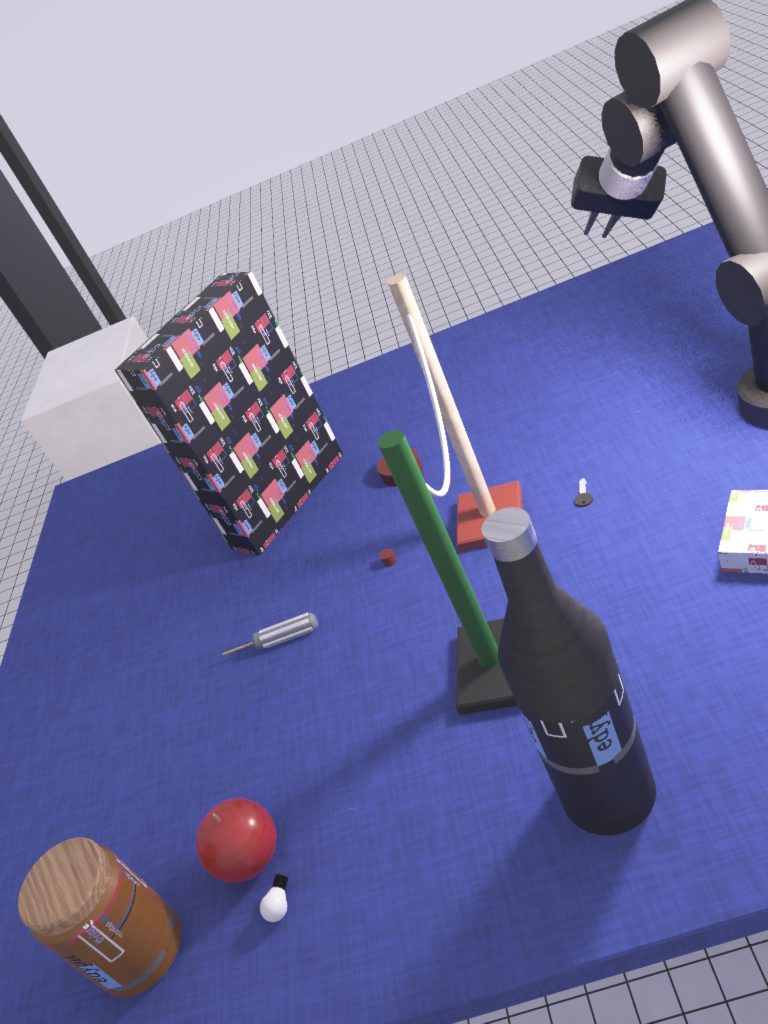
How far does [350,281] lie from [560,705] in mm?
3060

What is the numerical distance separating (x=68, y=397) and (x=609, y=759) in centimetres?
144.1

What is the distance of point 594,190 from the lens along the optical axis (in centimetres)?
103.7

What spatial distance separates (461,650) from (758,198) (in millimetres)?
514

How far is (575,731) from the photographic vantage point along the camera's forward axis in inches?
23.97

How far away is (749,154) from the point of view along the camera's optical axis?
0.846 m

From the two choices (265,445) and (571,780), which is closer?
(571,780)

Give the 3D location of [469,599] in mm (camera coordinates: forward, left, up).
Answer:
(785, -75, -77)

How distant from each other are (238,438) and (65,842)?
1.666 ft

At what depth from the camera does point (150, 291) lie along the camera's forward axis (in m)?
4.223

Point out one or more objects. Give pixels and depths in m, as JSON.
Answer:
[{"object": "jar", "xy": [100, 917], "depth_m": 0.678}, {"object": "bulb", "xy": [275, 900], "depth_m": 0.733}]

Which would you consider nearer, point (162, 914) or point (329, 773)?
point (162, 914)

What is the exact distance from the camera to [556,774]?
0.661 metres

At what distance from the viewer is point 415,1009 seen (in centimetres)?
64.9

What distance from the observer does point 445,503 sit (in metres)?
1.069

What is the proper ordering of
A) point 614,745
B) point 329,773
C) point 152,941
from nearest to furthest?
1. point 614,745
2. point 152,941
3. point 329,773

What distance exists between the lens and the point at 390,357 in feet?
4.540

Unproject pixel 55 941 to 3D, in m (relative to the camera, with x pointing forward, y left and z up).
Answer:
(0.674, 0.247, -0.323)
